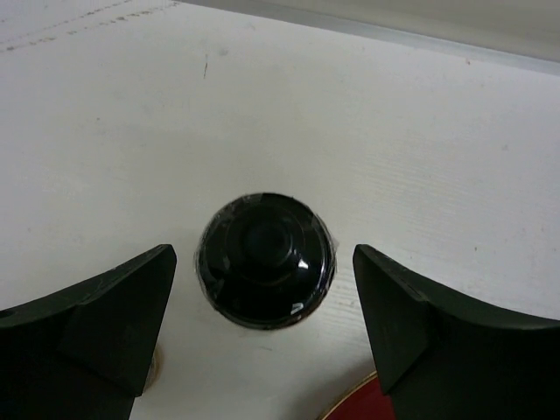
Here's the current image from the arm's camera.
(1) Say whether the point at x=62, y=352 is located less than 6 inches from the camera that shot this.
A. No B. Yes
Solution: B. Yes
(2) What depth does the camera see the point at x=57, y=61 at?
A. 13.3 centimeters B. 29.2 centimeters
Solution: B. 29.2 centimeters
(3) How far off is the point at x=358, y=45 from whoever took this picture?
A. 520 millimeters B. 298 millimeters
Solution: B. 298 millimeters
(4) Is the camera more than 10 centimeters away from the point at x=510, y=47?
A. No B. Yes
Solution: B. Yes
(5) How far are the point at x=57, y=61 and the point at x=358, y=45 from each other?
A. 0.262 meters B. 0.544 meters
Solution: A. 0.262 meters
